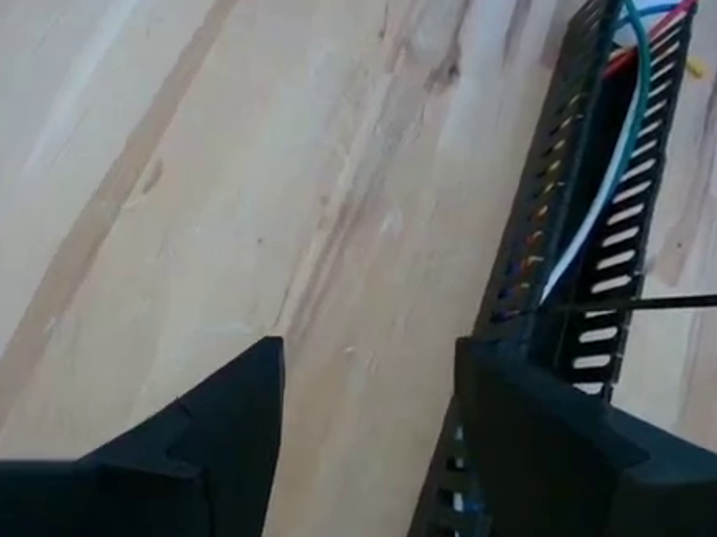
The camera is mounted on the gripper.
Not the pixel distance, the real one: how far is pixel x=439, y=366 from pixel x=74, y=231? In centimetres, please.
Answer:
approx 18.1 centimetres
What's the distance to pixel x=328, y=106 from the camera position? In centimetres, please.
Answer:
28.5 centimetres, roughly.
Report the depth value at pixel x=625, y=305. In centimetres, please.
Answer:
The camera is 26.5 centimetres from pixel x=625, y=305.
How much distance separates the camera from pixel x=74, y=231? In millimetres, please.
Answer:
That's 224 millimetres.
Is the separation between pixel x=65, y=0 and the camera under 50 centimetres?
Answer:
Yes
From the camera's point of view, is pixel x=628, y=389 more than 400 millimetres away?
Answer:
No
